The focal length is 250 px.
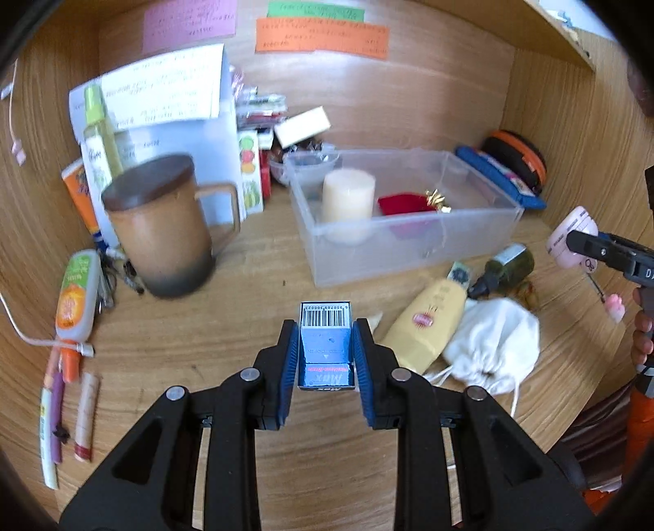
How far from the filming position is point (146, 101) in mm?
153

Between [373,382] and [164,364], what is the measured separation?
179mm

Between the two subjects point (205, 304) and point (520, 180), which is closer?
point (205, 304)

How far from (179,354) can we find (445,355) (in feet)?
0.697

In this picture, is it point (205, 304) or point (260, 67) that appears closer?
point (205, 304)

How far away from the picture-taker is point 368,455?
12.9 cm

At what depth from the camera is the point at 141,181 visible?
149mm

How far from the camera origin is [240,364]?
0.570ft

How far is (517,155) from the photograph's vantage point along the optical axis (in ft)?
1.120

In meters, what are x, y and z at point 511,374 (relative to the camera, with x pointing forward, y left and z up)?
(0.127, -0.128, -0.077)

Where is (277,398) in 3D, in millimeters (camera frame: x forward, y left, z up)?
(70, 15, -42)

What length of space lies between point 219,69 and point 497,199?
13.32 inches

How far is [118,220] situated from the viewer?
140 mm

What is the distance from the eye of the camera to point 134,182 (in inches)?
5.81

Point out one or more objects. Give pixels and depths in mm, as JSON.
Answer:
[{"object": "small blue box", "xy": [326, 347], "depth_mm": 114}, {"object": "white drawstring bag", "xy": [491, 343], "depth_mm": 143}, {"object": "bin", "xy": [409, 245], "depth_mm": 221}, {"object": "green bottle", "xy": [507, 270], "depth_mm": 209}, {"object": "brown mug", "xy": [160, 237], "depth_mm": 165}, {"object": "yellow tube", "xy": [425, 323], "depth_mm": 177}]

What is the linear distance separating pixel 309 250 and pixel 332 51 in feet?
1.055

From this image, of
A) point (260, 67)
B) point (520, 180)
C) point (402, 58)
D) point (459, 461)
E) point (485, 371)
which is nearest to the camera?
point (459, 461)

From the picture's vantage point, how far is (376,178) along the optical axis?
337 mm
